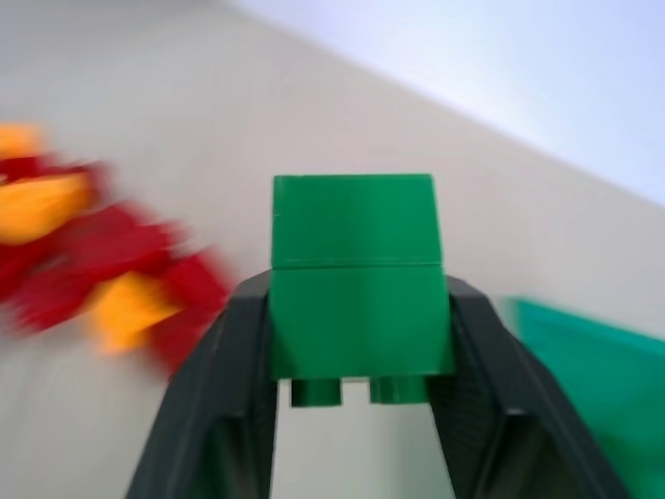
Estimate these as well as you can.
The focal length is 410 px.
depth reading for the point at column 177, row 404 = 6.0 centimetres
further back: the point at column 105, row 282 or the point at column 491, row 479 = the point at column 105, row 282
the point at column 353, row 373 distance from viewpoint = 6.9 centimetres
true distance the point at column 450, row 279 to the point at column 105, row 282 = 22.5 centimetres
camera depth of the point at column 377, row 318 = 7.1 centimetres
